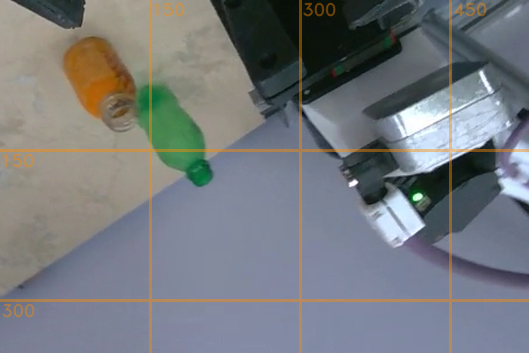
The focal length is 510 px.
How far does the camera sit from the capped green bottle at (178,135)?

Roughly 0.607 m.

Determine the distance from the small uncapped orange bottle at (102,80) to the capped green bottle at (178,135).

Looks like 0.123 m.

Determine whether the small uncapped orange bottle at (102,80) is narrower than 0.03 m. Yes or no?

No.

